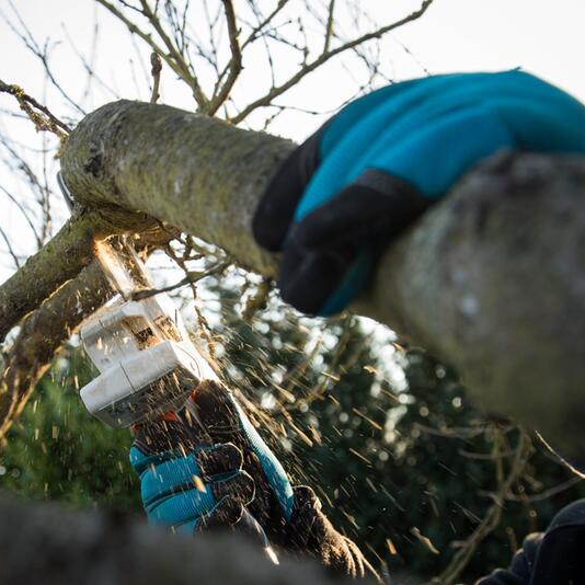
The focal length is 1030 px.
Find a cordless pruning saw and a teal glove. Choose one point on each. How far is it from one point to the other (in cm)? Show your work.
Cordless pruning saw: at (136, 345), depth ≈ 102.4 cm
Teal glove: at (190, 477), depth ≈ 99.8 cm
Offset in the image plane ≈ 13.7 cm
Depth offset = 102.4 − 99.8 = 2.6 cm
Straight-line distance = √(offset in the image plane² + depth offset²) = √(13.7² + 2.6²) = 13.9 cm
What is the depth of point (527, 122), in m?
0.548
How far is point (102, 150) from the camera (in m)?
0.803
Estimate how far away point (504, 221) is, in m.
0.484
